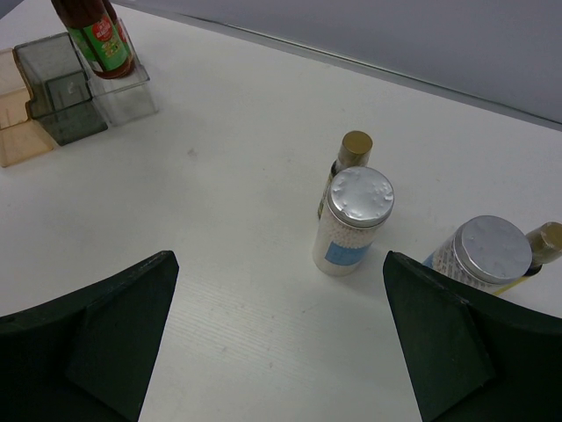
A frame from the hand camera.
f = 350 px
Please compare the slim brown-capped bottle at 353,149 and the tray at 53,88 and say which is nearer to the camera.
The closer one is the slim brown-capped bottle.
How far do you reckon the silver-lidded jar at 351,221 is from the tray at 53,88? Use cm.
It comes to 54 centimetres.
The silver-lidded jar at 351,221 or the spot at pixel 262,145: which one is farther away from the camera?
That's the spot at pixel 262,145.
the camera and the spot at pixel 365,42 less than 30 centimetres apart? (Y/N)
N
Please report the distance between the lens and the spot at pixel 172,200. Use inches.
It's roughly 18 inches from the lens.
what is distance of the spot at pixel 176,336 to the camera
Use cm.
Somewhere near 38 centimetres.
